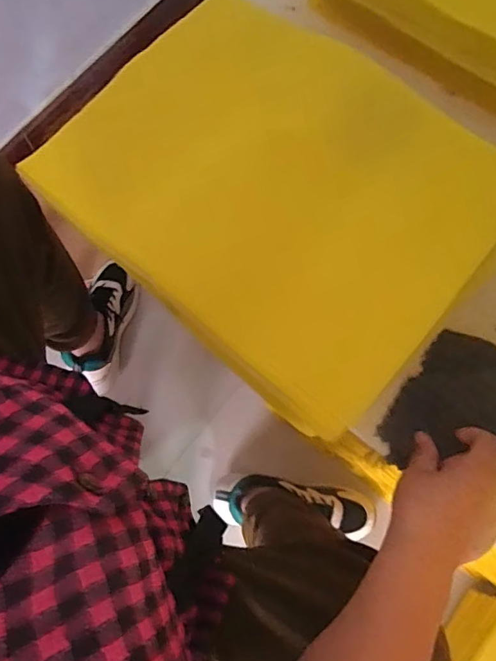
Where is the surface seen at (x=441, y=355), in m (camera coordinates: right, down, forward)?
(0.181, 0.025, 0.457)

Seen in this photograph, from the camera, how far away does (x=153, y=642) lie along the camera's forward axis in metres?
0.197

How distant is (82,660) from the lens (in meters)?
0.166

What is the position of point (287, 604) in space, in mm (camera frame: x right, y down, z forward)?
(33, 236, 395)

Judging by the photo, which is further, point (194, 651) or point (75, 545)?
point (194, 651)

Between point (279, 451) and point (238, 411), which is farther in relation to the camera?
point (279, 451)

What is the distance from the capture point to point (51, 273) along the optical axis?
0.596m

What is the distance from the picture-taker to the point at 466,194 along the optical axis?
41.0 cm

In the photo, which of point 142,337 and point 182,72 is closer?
point 182,72

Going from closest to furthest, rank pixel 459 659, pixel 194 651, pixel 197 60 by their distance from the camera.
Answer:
pixel 194 651, pixel 197 60, pixel 459 659

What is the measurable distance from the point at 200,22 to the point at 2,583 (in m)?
0.509

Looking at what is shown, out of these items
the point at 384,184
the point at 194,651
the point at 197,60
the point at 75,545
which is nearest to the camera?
the point at 75,545

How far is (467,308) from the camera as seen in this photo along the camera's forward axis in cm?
47.5

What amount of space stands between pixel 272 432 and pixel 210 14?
2.287 ft

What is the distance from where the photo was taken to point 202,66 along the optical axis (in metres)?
0.458

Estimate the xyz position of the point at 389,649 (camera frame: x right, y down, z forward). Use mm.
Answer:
(86, 197, 284)

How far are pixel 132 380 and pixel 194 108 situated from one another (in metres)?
0.553

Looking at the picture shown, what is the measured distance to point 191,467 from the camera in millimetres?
831

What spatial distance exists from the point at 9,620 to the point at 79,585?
3.1cm

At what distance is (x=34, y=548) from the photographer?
172mm

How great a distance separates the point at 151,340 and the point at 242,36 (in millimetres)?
540

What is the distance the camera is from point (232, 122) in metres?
0.441

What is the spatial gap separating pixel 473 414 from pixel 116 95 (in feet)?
1.434
